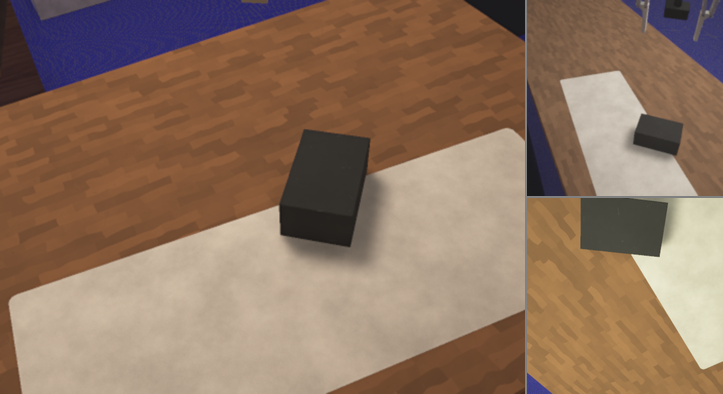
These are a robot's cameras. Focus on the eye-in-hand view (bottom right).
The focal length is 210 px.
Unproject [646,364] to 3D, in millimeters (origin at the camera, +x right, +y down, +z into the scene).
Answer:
(48, 149, 462)

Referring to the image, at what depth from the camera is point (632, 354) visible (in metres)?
0.453

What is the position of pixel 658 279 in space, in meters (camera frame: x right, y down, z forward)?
(0.060, -0.030, 0.384)

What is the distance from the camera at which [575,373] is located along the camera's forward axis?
1.575 feet

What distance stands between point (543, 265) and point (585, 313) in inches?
4.62

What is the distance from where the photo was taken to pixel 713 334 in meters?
0.425

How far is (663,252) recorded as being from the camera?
1.194 ft

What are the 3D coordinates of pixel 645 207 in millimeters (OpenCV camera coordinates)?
(28, -122, 291)

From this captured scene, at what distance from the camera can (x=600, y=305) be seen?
0.410m

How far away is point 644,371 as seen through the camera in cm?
47.0

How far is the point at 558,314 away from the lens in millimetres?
422

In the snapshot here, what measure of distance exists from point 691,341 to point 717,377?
0.393 feet

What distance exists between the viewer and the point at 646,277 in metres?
0.384

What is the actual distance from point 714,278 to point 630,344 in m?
0.211

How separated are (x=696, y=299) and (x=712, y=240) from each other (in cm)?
11.1

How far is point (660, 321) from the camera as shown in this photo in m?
0.419

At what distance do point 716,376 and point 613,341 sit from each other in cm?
24.4

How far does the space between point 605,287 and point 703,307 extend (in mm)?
191
